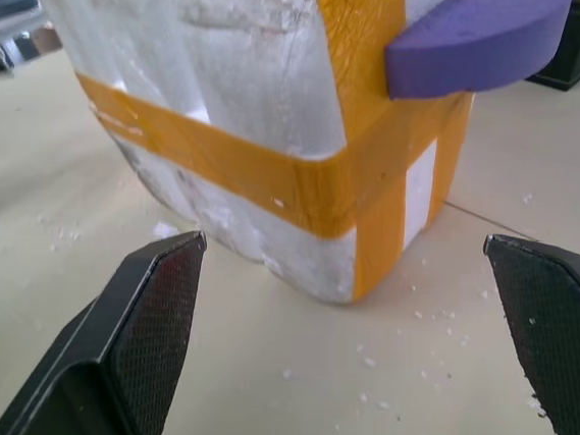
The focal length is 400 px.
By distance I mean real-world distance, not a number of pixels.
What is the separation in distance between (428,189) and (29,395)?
0.251 meters

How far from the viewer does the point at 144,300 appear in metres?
0.067

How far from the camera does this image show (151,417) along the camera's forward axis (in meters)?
0.067

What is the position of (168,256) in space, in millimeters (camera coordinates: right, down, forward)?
(-24, 8, 79)

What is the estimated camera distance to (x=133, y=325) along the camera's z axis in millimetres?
63

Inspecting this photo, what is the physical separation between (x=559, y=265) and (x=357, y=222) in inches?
5.09

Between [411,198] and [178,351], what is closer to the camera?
[178,351]

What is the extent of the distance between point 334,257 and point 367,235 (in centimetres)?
2.2

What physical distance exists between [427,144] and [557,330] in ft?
0.563

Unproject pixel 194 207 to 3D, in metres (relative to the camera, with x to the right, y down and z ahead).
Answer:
(-0.072, -0.008, 0.301)

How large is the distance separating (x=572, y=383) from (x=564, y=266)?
0.068ft

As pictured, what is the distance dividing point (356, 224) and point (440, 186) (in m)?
0.108

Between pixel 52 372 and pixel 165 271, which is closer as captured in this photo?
pixel 52 372

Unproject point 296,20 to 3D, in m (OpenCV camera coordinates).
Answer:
(0.002, -0.057, 0.117)

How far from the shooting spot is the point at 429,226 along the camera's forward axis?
12.16 inches

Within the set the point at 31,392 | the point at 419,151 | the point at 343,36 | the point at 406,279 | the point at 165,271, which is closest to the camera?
the point at 31,392

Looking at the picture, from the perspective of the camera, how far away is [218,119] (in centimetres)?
18.4

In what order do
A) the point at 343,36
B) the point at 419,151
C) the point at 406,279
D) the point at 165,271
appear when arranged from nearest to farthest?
the point at 165,271, the point at 343,36, the point at 419,151, the point at 406,279

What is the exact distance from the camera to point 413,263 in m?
0.288

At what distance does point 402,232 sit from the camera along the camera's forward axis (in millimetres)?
260

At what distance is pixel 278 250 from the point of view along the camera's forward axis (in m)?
0.248

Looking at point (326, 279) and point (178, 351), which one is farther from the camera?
point (326, 279)

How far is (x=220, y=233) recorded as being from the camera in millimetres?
302
